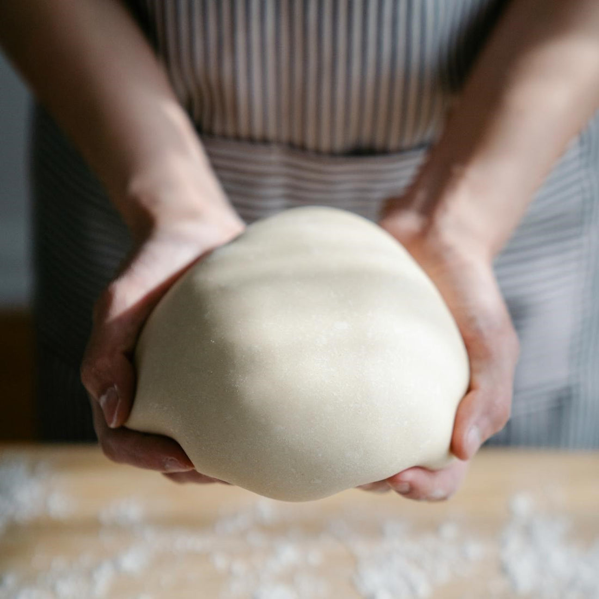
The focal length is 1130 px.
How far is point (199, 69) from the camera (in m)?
0.886
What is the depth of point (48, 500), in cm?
92.9
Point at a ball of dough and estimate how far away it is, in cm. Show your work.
Position in the image: (304, 360)
Edge pixels: (138, 370), (464, 350)
Size in the image = sqrt((464 - 138)^2 + (370 - 350)^2) = 327 px
Real size ≈ 19.5 cm
Depth = focal length * real size / size in the image = 1130 * 19.5 / 327 = 67.4 cm
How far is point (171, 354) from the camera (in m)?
0.691
